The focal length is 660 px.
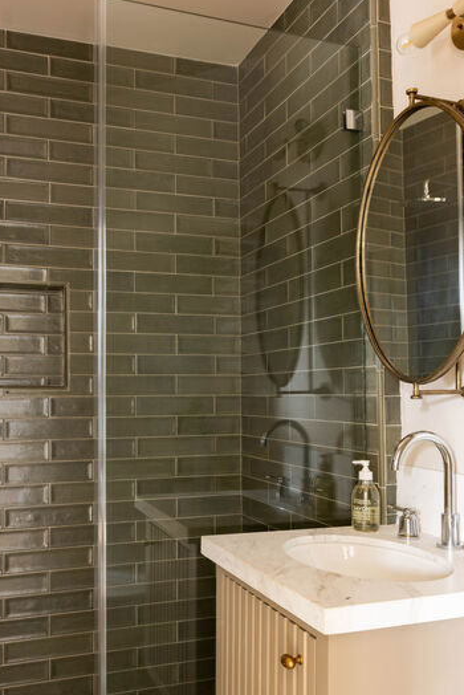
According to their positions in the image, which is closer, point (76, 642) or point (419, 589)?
point (419, 589)

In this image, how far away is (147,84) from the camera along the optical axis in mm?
1761

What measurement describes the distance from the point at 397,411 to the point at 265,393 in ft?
1.28

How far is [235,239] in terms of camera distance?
5.89ft

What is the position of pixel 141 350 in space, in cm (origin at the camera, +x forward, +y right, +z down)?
(170, -24, 1)

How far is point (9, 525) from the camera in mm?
2467

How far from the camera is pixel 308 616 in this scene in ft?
3.78

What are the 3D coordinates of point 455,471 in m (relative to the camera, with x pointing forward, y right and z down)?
(1.62, 0.55, 0.30)

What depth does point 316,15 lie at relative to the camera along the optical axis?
2.21 m

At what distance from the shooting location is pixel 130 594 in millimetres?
1646

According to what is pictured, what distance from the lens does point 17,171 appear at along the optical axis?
2.58 meters

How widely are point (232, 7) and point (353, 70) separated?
0.69 metres

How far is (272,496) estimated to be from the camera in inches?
70.2

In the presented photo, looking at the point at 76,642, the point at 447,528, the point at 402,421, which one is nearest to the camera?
the point at 447,528

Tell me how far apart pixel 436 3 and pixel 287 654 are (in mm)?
1649

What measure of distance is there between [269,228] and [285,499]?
2.44 feet

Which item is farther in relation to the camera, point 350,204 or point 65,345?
point 65,345

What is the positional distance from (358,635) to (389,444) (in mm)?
782

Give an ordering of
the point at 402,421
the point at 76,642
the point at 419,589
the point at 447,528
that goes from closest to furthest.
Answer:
1. the point at 419,589
2. the point at 447,528
3. the point at 402,421
4. the point at 76,642

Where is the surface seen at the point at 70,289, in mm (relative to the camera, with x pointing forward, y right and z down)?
(2604, -641, -228)

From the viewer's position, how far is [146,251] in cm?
172

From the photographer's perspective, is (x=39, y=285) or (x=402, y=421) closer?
(x=402, y=421)

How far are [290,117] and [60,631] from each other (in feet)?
6.70
